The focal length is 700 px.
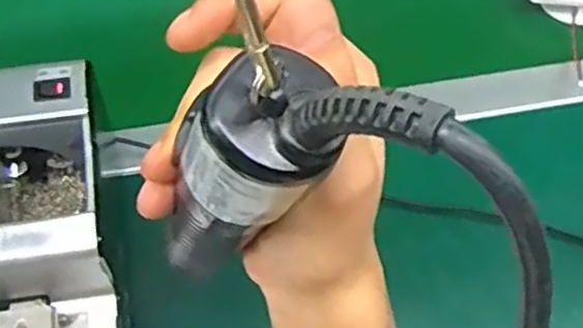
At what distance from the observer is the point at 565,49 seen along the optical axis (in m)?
0.649

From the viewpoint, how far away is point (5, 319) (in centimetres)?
37.6

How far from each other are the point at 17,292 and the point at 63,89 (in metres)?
0.120

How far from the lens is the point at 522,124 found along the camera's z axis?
0.593 m

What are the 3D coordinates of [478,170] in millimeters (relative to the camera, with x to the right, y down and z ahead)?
(36, 1, 141)

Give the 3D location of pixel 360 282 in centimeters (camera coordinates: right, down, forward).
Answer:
(2.6, 4.5, 26.8)

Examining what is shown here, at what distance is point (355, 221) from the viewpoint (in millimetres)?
238

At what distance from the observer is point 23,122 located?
15.16 inches

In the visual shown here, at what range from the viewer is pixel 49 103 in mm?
393

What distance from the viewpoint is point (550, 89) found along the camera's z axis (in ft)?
2.010

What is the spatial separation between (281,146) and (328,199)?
0.185 ft

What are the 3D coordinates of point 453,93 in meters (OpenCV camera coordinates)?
(0.134, -0.059, 0.598)

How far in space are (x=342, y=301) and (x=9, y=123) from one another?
224 millimetres

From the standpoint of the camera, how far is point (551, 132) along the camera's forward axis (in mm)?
590

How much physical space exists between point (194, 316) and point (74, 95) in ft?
0.582

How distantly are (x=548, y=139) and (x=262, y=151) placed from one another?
1.528 ft

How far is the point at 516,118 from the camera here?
23.40 inches

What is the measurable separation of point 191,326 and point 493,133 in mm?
291
